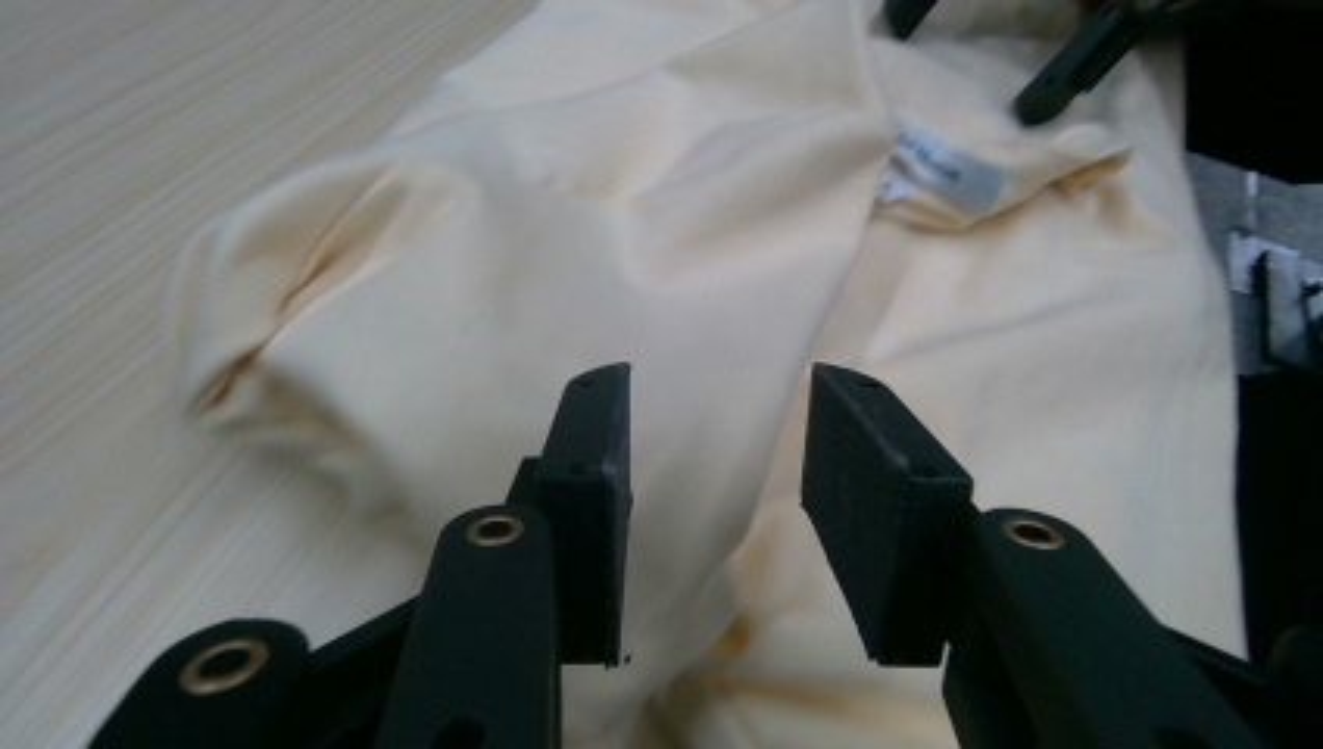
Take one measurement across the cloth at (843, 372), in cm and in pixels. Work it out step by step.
True span ≈ 29.1 cm
Opposite edges: (182, 372), (1227, 372)
Span in pixels = 1227 - 182 = 1045 px
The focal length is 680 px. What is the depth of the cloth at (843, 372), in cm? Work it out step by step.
Distance = focal length * true span / span in pixels = 680 * 29.1 / 1045 = 18.9 cm
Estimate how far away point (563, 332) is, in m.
0.176
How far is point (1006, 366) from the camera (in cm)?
19.7
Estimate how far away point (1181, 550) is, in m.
0.166
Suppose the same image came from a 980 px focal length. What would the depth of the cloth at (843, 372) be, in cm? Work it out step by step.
Distance = focal length * true span / span in pixels = 980 * 29.1 / 1045 = 27.3 cm
